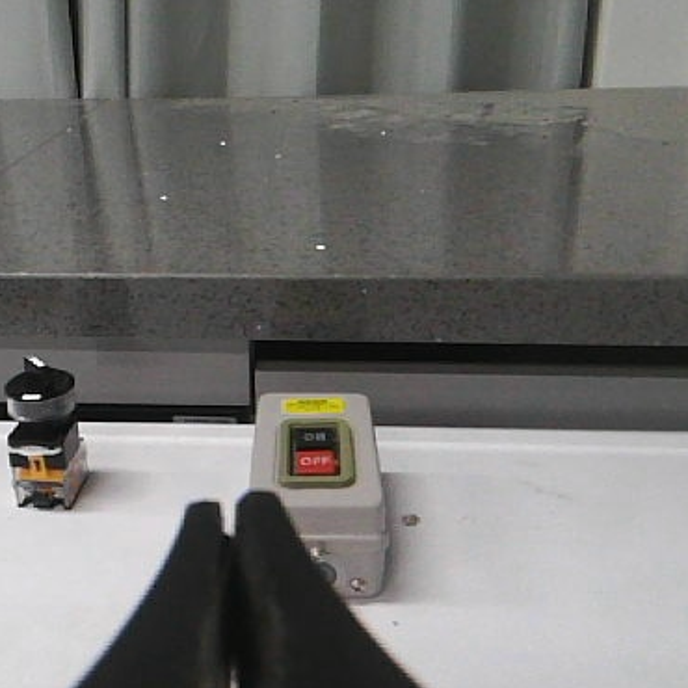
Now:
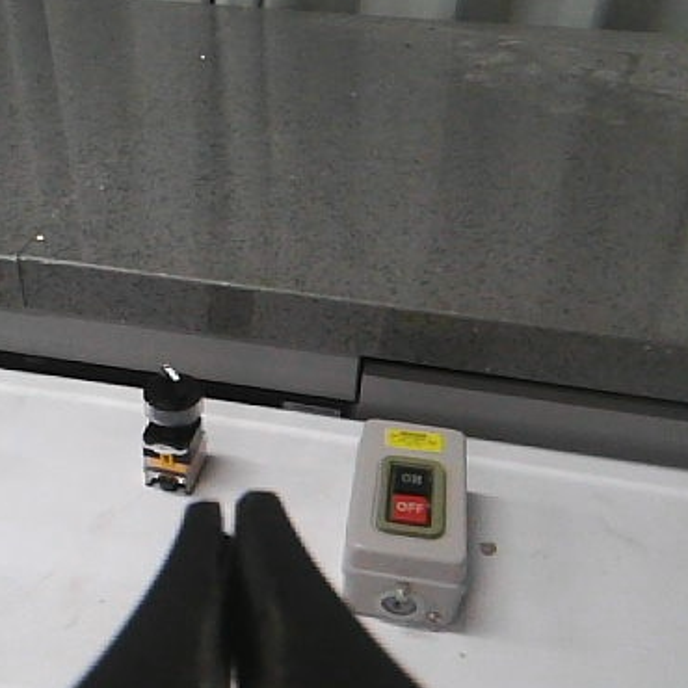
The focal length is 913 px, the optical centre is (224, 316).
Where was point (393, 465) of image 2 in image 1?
[293, 428]
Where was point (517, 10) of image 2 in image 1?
[374, 87]
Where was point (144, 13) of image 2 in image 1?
[8, 107]
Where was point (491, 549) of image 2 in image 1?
[414, 520]
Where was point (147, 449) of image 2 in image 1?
[14, 456]
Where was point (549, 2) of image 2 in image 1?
[403, 76]
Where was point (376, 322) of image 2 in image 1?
[260, 298]
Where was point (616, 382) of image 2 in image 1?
[518, 331]
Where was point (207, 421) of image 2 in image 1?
[87, 437]
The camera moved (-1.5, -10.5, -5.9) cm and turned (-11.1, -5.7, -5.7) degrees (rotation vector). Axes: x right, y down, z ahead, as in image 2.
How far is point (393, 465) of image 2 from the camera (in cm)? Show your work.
Match in image 1: (293, 428)
Lens distortion: small
Without the rotation = (293, 428) rotated by (11.1, 5.7, 5.7) degrees = (382, 262)
Parallax in y = 262 - 465 = -203 px
Pixels from centre = 262 - 316 = -54 px
Depth = (focal length · move down - pixels from centre · move ahead) / parallax = (913 · (-10.5) - (-54) · (-5.9)) / (-203) = (-9586.5 - 318.6) / (-203) = -9905.1 / (-203) = 48.8 cm
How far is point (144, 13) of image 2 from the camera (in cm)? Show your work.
Match in image 1: (8, 107)
Lens distortion: small
Without the rotation = (8, 107) rotated by (11.1, 5.7, 5.7) degrees = (123, -102)
Parallax in y = -102 - 13 = -115 px
Pixels from centre = -102 - 316 = -418 px
Depth = (focal length · move down - pixels from centre · move ahead) / parallax = (913 · (-10.5) - (-418) · (-5.9)) / (-115) = (-9586.5 - 2466.2) / (-115) = -12052.7 / (-115) = 104.8 cm
